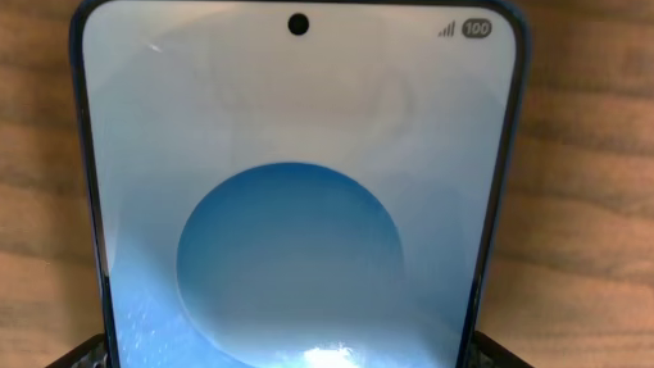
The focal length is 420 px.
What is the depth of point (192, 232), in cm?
7.9
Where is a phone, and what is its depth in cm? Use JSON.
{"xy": [296, 113], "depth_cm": 7.2}
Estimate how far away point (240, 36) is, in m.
0.068
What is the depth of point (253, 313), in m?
0.084
